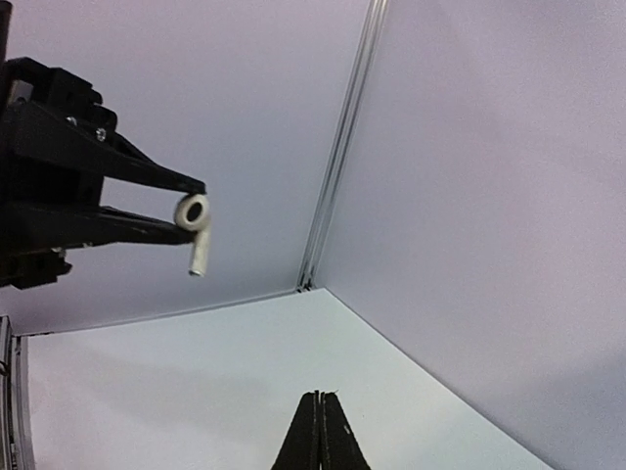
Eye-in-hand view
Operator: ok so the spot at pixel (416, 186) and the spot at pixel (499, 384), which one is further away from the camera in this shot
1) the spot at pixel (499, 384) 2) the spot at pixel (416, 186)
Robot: 2)
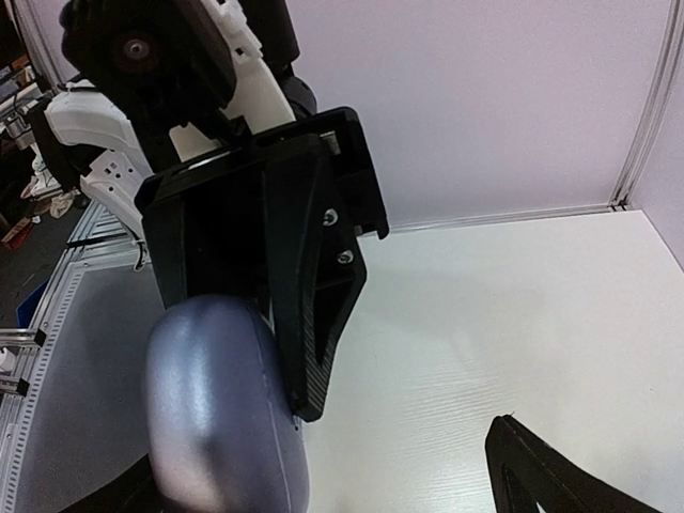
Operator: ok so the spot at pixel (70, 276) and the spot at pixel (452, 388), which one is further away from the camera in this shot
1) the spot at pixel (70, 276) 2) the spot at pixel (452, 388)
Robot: 1)
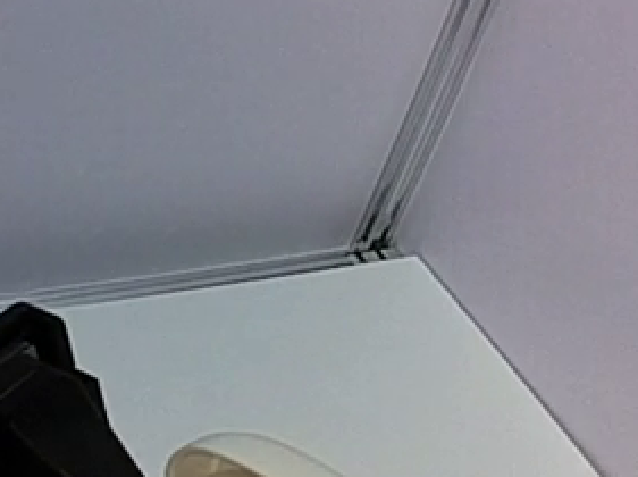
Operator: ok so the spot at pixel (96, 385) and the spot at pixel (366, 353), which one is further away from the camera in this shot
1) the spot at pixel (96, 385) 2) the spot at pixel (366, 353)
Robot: 2)
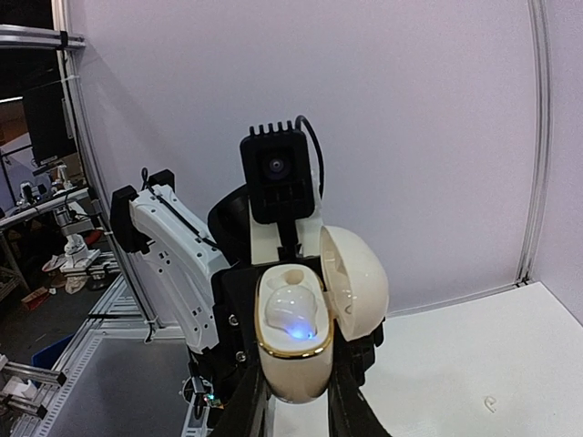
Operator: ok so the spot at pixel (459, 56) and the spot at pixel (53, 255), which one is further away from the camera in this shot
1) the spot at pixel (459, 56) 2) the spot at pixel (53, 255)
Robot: 2)
